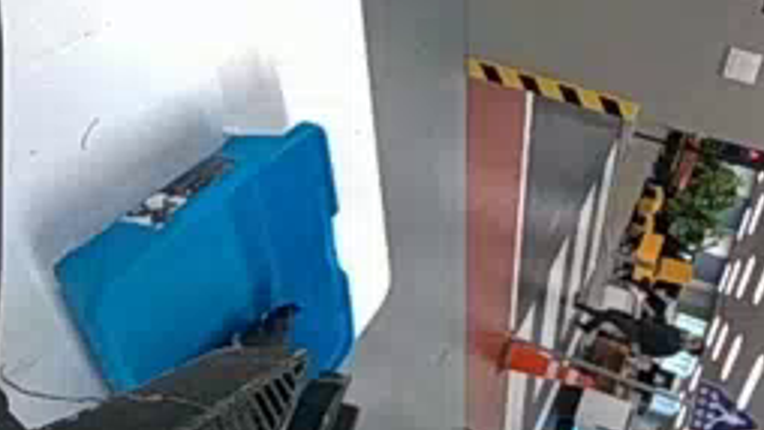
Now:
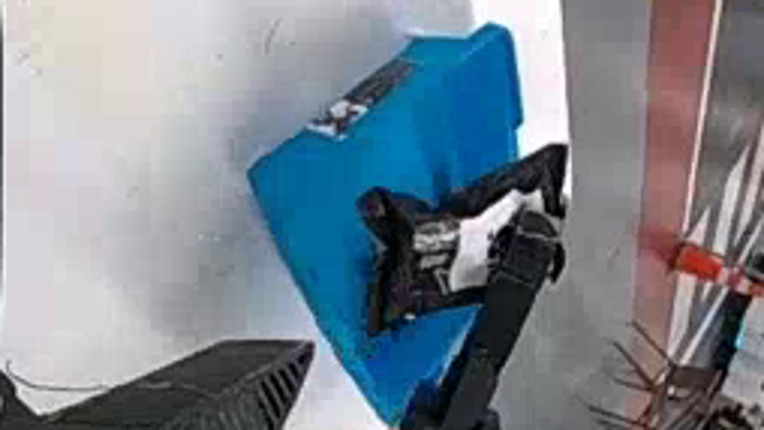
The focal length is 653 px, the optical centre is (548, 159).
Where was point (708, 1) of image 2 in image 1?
[519, 104]
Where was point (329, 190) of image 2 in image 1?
[141, 283]
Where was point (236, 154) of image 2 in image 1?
[43, 250]
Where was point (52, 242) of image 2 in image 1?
out of view
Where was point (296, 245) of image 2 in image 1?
[109, 332]
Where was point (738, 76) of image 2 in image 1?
[552, 173]
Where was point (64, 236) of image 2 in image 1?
out of view
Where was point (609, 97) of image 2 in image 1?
[429, 198]
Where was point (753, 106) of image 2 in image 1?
[568, 201]
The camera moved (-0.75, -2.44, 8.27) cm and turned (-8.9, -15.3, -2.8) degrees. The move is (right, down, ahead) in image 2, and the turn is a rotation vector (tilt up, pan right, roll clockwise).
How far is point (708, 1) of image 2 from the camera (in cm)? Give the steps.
In image 1: (519, 104)
Lens distortion: small
Without the rotation = (519, 104) rotated by (8.9, 15.3, 2.8) degrees = (703, -1)
Disparity in x = 703 − 708 = -5 px, too small to triangulate
Depth ≈ 356.7 cm
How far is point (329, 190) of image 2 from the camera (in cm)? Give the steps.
In image 1: (141, 283)
Lens distortion: small
Without the rotation = (141, 283) rotated by (8.9, 15.3, 2.8) degrees = (354, 158)
Disparity in y = 158 − 190 = -32 px
Pixels from centre = 158 − 159 = -1 px
Depth = (focal length × move down − pixels from centre × move ahead) ÷ disparity = (653 × (-2.44) − (-1) × 8.27) ÷ (-32) = (-1593.32 − (-8.27)) ÷ (-32) = -1585.05 ÷ (-32) = 49.5 cm
